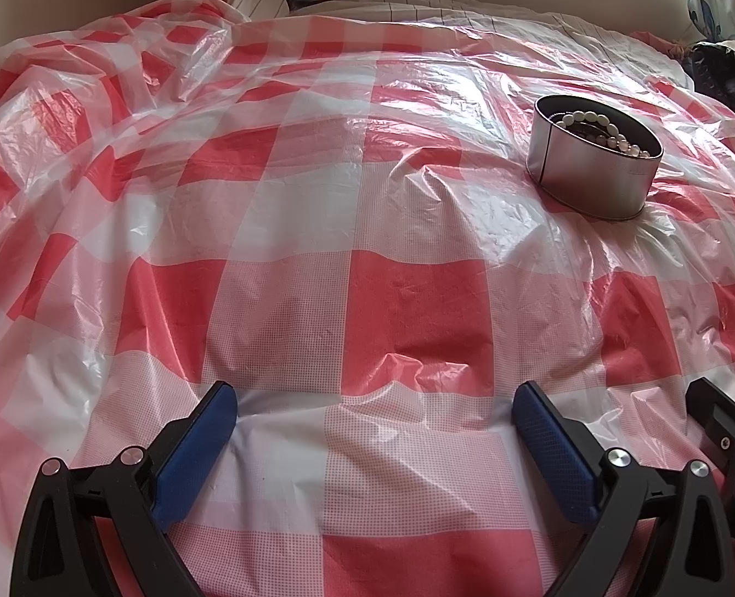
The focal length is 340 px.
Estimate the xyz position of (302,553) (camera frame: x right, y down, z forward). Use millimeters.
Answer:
(-17, 67, 69)

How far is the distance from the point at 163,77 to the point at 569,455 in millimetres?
500

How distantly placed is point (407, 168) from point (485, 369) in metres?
0.105

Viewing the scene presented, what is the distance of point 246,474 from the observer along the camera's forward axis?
87 millimetres

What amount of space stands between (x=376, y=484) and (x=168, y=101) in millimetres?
447

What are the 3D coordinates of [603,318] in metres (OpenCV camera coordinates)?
(0.105, 0.010, 0.123)

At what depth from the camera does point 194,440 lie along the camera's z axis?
0.258 feet

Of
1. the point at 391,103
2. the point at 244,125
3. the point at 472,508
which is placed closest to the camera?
the point at 472,508

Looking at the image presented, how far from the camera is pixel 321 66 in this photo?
11.93 inches

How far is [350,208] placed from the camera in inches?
5.82

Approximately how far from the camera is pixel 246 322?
0.391ft

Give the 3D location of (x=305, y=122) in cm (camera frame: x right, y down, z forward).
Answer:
(-4.0, -11.1, 19.0)

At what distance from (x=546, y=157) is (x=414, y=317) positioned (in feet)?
0.491

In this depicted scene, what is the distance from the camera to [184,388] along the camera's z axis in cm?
10.7

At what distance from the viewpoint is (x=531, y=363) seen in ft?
0.369

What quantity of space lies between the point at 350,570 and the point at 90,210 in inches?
9.24

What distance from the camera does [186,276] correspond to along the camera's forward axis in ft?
0.440

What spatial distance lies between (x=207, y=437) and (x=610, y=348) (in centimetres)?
15.4

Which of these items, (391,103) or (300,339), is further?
(391,103)

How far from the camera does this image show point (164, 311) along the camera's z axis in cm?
12.4

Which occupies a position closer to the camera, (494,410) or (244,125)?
(494,410)

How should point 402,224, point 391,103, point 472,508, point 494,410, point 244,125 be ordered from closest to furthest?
point 472,508, point 494,410, point 402,224, point 244,125, point 391,103

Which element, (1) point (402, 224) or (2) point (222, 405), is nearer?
(2) point (222, 405)
